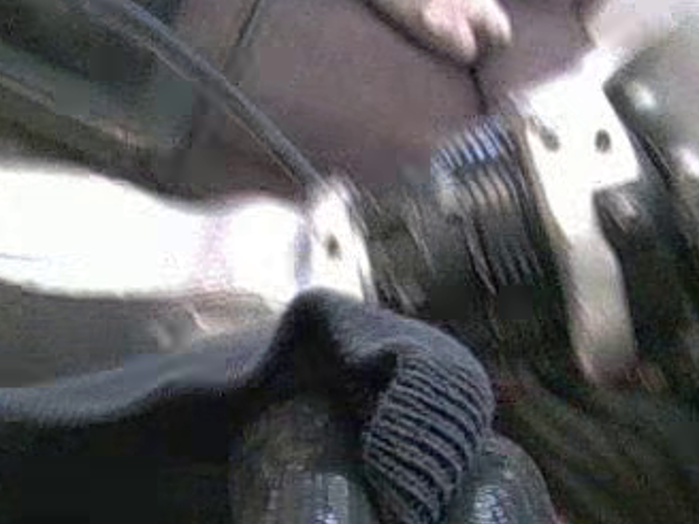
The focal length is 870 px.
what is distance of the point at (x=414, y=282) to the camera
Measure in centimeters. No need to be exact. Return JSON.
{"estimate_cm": 20}

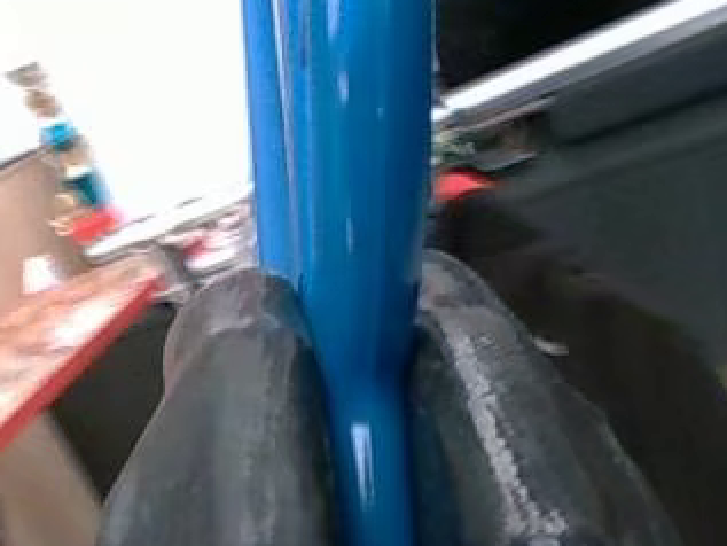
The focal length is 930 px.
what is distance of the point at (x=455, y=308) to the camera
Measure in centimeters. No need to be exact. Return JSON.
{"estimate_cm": 8}

